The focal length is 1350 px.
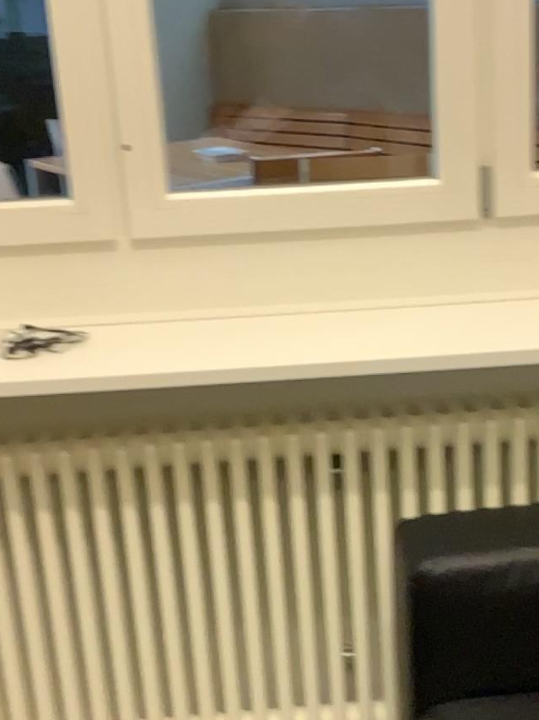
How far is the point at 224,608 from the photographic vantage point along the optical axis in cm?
229

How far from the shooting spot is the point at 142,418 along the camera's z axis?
2.16 m

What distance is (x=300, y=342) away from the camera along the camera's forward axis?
2.12 metres

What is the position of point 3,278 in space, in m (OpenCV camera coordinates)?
(-0.45, -0.14, 2.34)

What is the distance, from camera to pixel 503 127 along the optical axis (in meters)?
2.24

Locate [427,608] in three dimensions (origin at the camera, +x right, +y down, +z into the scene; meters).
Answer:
(0.23, 0.36, 1.92)

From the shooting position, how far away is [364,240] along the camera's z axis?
2.31 meters

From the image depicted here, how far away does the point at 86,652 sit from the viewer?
2.29m

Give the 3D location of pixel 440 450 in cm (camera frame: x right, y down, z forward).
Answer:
(28, 15, 220)

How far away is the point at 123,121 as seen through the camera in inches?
88.4

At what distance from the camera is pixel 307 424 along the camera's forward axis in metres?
2.20

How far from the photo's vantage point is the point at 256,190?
2.32 metres
